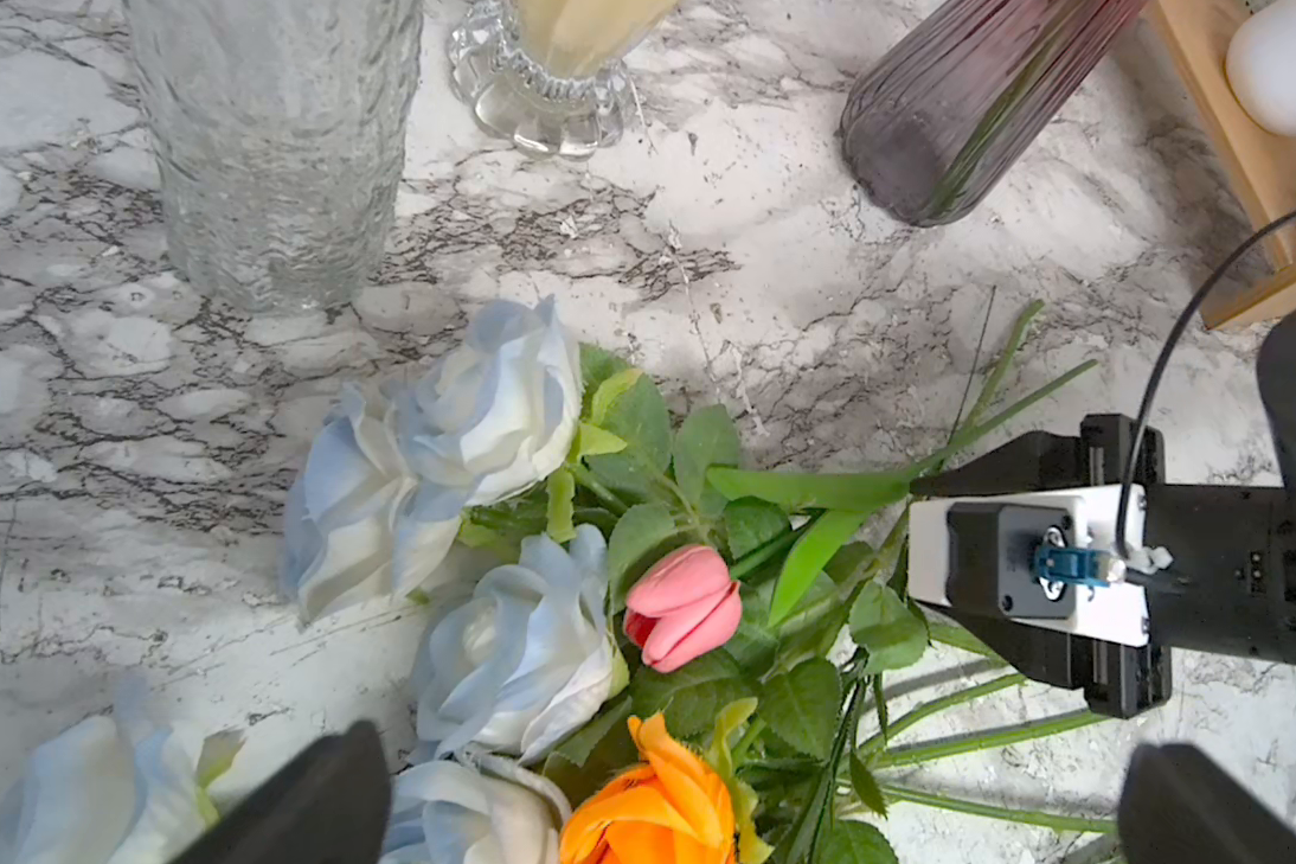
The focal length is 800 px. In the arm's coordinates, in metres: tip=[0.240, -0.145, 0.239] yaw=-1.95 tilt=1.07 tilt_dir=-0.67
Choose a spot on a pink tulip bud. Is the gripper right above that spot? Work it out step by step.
Pink tulip bud: pixel (681, 620)
Going straight down, the gripper lands at: (486, 801)
Offset right in the image: about 0.056 m
Offset up in the image: about 0.049 m
Image right, in the arm's axes = (cos(yaw), sin(yaw)) = (cos(-1.95), sin(-1.95)) = (-0.370, -0.929)
Image up, in the arm's axes = (-sin(yaw), cos(yaw)) = (0.929, -0.370)
Move = offset right * image right + offset up * image up = 0.056 * (-0.370, -0.929) + 0.049 * (0.929, -0.370) = (0.025, -0.070) m
New position = tip + move = (0.240, -0.145) + (0.025, -0.070) = (0.265, -0.215) m
Length of the move = sqrt(0.025^2 + (-0.070)^2) = 0.074 m
Lined up (within 0.02 m)? 0.074 >= 0.02, so no
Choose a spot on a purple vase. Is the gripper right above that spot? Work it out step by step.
Purple vase: pixel (949, 107)
Going straight down, the gripper lands at: (486, 801)
Offset right in the image: about 0.182 m
Offset up in the image: about 0.293 m
Image right, in the arm's axes = (cos(yaw), sin(yaw)) = (cos(-1.95), sin(-1.95)) = (-0.370, -0.929)
Image up, in the arm's axes = (-sin(yaw), cos(yaw)) = (0.929, -0.370)
Move = offset right * image right + offset up * image up = 0.182 * (-0.370, -0.929) + 0.293 * (0.929, -0.370) = (0.205, -0.277) m
New position = tip + move = (0.240, -0.145) + (0.205, -0.277) = (0.445, -0.422) m
Length of the move = sqrt(0.205^2 + (-0.277)^2) = 0.345 m
Lined up (within 0.02 m)? 0.345 >= 0.02, so no
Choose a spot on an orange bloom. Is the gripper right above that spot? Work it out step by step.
Orange bloom: pixel (649, 862)
Going straight down, the gripper lands at: (486, 801)
Offset right in the image: about 0.044 m
Offset up in the image: about -0.014 m
Image right, in the arm's axes = (cos(yaw), sin(yaw)) = (cos(-1.95), sin(-1.95)) = (-0.370, -0.929)
Image up, in the arm's axes = (-sin(yaw), cos(yaw)) = (0.929, -0.370)
Move = offset right * image right + offset up * image up = 0.044 * (-0.370, -0.929) + (-0.014) * (0.929, -0.370) = (-0.029, -0.036) m
New position = tip + move = (0.240, -0.145) + (-0.029, -0.036) = (0.211, -0.181) m
Length of the move = sqrt((-0.029)^2 + (-0.036)^2) = 0.046 m
Lined up (within 0.02 m)? 0.046 >= 0.02, so no
